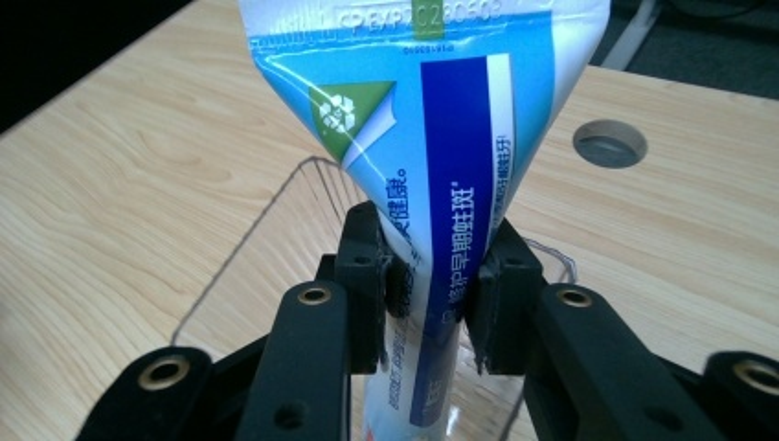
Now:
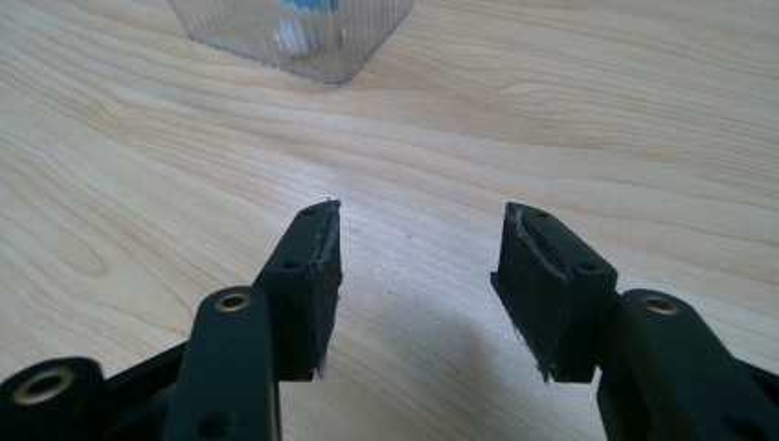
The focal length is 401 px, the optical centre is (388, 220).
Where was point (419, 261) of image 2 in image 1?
out of view
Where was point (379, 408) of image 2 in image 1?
out of view
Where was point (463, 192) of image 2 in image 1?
out of view
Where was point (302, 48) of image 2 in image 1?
out of view
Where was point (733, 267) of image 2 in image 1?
out of view
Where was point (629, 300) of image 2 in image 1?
on the gripper
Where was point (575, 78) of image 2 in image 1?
out of view
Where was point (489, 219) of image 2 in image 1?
out of view
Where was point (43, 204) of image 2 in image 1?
out of view
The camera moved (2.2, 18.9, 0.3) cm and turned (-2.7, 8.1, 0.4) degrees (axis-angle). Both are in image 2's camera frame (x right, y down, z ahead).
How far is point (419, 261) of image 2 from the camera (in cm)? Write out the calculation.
Match in image 1: out of view, so can't triangulate
Depth by eye ≈ 13.9 cm
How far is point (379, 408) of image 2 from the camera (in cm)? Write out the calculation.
Match in image 1: out of view, so can't triangulate
Depth by eye ≈ 11.6 cm
